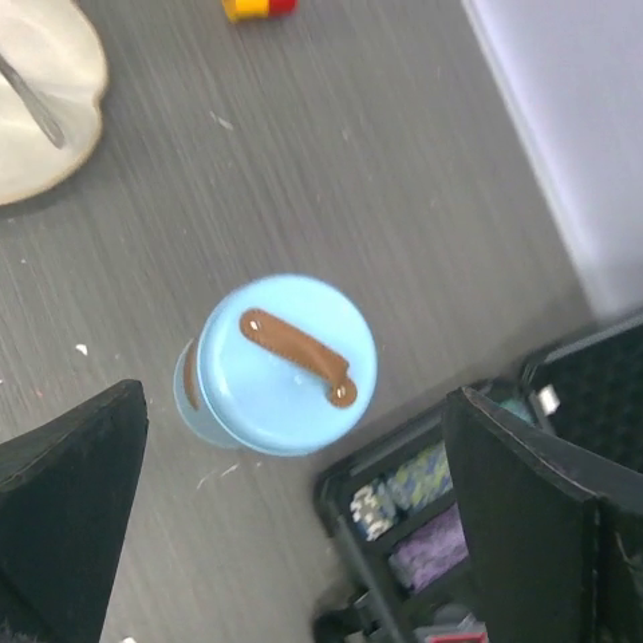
Looking at this shot, is the brown handle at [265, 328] on the left side of the fingertips?
yep

are my fingertips left of the blue lid?
nope

